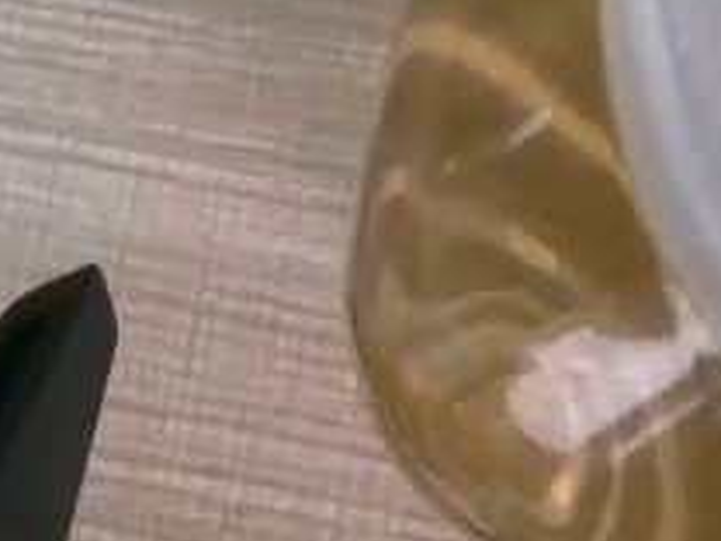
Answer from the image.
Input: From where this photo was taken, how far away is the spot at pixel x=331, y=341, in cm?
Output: About 19.9 centimetres
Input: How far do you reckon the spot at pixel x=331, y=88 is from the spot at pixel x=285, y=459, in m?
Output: About 0.066 metres
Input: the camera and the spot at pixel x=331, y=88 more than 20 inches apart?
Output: No
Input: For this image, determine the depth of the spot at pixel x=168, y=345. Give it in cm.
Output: About 20.2 centimetres
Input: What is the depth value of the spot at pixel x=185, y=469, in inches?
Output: About 7.8 inches
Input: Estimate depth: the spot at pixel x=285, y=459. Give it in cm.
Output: About 19.7 centimetres
